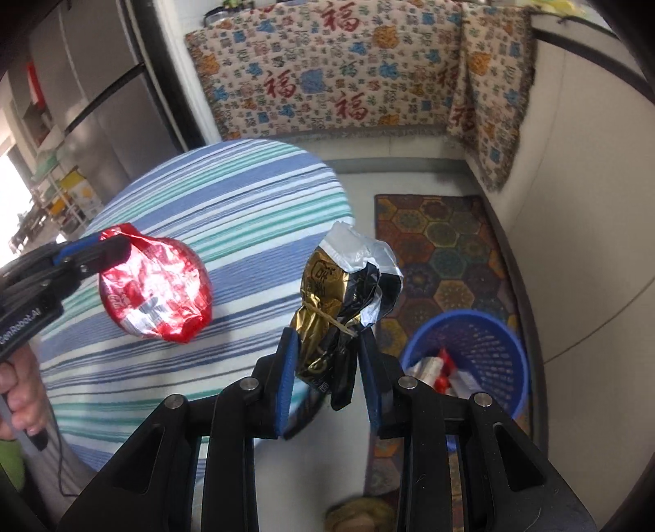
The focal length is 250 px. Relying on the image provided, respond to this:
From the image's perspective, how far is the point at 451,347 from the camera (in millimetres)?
512

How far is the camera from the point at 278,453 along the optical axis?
1.728ft

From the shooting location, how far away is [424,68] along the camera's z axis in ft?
1.968

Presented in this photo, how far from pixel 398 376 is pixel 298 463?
2.072ft

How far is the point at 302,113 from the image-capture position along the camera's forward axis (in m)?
0.805

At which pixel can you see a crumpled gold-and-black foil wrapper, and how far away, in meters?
(340, 311), 0.111 meters

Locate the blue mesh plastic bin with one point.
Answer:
(483,340)

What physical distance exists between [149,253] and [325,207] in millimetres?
211

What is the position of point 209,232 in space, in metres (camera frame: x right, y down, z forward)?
(-0.154, -0.051, 0.311)

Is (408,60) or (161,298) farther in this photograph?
(408,60)

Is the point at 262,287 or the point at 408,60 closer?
the point at 262,287

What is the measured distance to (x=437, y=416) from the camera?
0.058 m

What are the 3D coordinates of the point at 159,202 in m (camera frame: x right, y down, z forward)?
(-0.313, -0.128, 0.391)

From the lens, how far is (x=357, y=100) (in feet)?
2.452

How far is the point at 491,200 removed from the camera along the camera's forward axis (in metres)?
0.722

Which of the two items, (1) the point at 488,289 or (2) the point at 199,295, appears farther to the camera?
(1) the point at 488,289

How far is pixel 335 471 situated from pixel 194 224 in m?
0.626

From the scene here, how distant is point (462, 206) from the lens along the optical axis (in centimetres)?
88.6

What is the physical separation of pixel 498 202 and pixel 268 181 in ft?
2.428
